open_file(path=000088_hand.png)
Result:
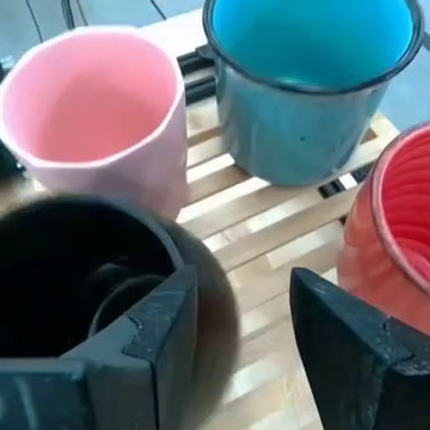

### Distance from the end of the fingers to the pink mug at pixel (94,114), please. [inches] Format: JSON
{"estimate_in": 5.5}

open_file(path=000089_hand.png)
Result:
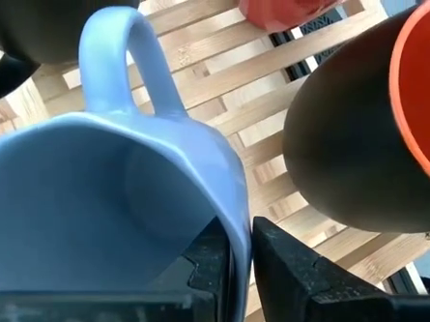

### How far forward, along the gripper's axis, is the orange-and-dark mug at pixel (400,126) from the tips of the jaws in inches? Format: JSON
{"estimate_in": 0.6}

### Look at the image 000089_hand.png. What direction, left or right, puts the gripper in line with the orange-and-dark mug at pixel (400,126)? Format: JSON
{"estimate": "right"}

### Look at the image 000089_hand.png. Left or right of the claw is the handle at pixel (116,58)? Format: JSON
{"estimate": "left"}

